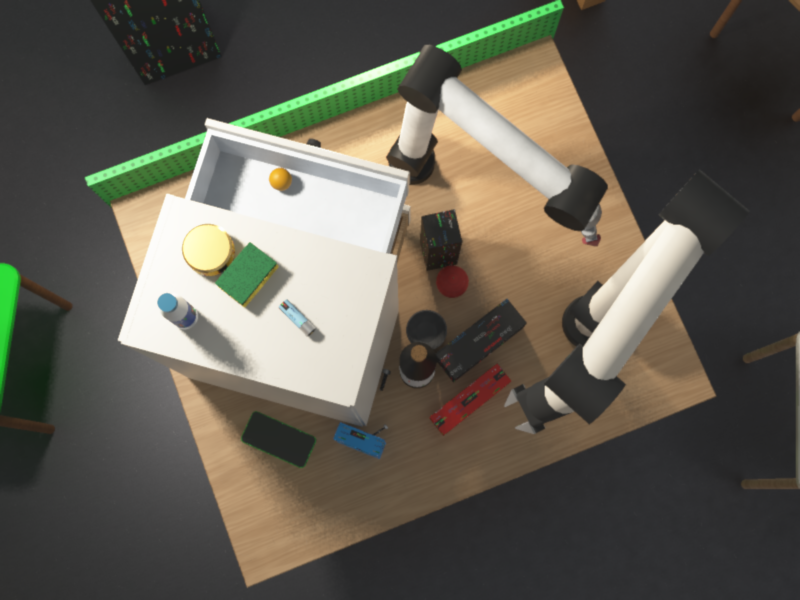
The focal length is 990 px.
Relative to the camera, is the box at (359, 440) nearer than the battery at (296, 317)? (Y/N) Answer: N
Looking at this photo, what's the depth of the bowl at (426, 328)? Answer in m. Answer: roughly 2.20 m
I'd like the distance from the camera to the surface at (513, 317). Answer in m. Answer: roughly 2.13 m
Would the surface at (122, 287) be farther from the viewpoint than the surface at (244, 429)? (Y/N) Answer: Y
